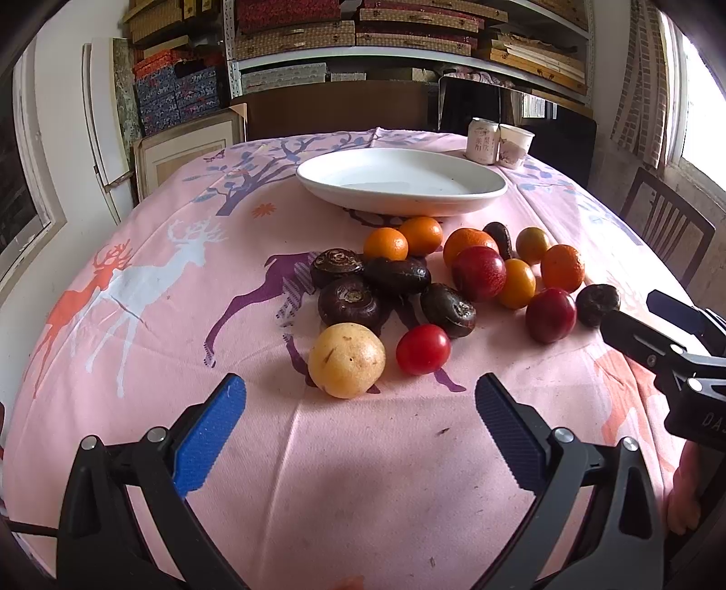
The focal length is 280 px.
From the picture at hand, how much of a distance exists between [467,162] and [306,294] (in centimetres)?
32.5

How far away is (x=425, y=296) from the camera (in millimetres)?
178

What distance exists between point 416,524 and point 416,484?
0.072 ft

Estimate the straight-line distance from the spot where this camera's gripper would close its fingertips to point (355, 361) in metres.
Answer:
0.011

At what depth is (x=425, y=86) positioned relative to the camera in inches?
37.51

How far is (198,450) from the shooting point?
0.066 metres

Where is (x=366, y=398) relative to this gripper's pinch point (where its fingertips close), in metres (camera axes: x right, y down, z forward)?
(0.004, 0.021, 0.020)

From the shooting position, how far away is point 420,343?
154mm

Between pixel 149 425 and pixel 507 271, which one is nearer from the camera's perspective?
pixel 149 425

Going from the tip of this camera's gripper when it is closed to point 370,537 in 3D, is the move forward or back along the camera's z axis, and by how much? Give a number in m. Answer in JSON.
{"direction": "back", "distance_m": 0.037}

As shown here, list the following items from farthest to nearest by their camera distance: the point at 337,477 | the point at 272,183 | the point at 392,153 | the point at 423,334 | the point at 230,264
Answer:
the point at 392,153
the point at 272,183
the point at 230,264
the point at 423,334
the point at 337,477

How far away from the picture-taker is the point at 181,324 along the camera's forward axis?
19.1 centimetres

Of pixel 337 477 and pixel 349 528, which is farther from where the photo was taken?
pixel 337 477

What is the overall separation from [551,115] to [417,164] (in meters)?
2.143

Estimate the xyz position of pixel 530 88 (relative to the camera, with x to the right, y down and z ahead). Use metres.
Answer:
(0.859, -1.059, 0.901)

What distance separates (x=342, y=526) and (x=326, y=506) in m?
0.013

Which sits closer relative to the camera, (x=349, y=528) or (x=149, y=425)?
(x=349, y=528)

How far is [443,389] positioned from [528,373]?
6.2 cm

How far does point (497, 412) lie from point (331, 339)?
0.092m

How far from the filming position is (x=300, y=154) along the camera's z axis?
1.604 ft

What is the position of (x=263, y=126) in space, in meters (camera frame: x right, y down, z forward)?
(-0.432, -0.777, 1.038)

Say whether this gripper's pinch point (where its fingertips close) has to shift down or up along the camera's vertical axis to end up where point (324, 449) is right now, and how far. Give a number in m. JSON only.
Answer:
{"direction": "down", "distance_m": 0.043}

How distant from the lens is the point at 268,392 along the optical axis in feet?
0.503

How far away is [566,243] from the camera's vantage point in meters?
0.267

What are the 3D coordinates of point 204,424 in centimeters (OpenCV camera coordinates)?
(-5.0, 4.0, 7.4)

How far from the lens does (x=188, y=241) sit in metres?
0.275

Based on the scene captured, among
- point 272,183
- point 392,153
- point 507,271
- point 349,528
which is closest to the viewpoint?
point 349,528
